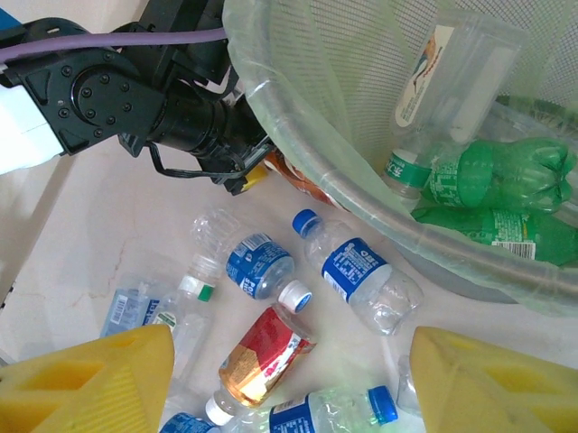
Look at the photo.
In the gripper's forward direction, the gap from the tips to the blue cap seen at [305, 216] measures 11.1 inches.
The TCP must translate sideways to align with the green bottle seen at [518, 176], by 7.0 inches to the right.
Looking down the gripper's axis, the fingertips are behind the green bottle seen at [518, 176] by 7.6 inches.
With respect to the gripper tips, the lateral displacement of the blue cap seen at [305, 216] is 0.6 inches to the right.
